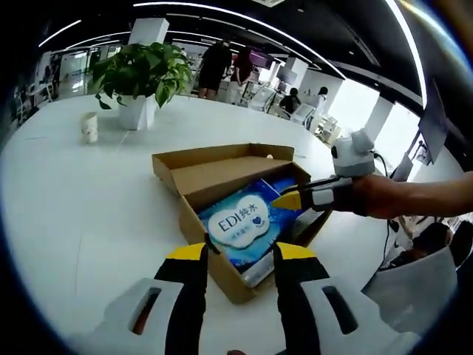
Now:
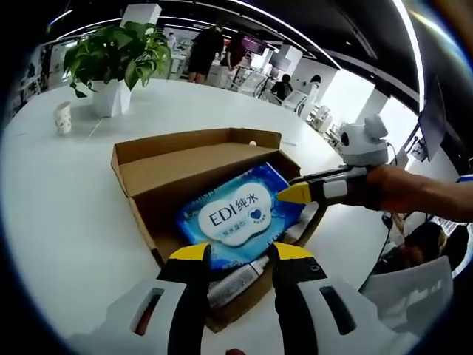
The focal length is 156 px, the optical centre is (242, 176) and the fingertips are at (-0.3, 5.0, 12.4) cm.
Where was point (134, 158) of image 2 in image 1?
[179, 166]
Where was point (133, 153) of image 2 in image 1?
[176, 162]
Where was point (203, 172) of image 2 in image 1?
[230, 181]
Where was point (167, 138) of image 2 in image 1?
[199, 151]
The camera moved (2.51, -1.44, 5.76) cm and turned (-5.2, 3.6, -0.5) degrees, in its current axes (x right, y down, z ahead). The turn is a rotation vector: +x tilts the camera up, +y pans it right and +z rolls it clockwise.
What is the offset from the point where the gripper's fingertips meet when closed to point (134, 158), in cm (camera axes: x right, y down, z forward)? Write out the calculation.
Match in image 1: (179, 166)
Lens distortion: too large to triangulate
Estimated depth ≈ 24.0 cm
Right of the camera ≈ -20.0 cm
Down from the camera ≈ -3.3 cm
From the fingertips = (right, down, depth) - fingertips = (-20.0, -3.3, 24.0) - (-0.3, 5.0, 12.4) = (-19.7, -8.3, 11.6) cm
Would closing now pinch that exact spot? no
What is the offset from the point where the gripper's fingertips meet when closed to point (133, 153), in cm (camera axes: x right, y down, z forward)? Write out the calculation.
Match in image 1: (176, 162)
Lens distortion: too large to triangulate
Estimated depth ≈ 23.6 cm
Right of the camera ≈ -20.2 cm
Down from the camera ≈ -4.2 cm
From the fingertips = (right, down, depth) - fingertips = (-20.2, -4.2, 23.6) - (-0.3, 5.0, 12.4) = (-19.9, -9.2, 11.2) cm
Would closing now pinch that exact spot? no
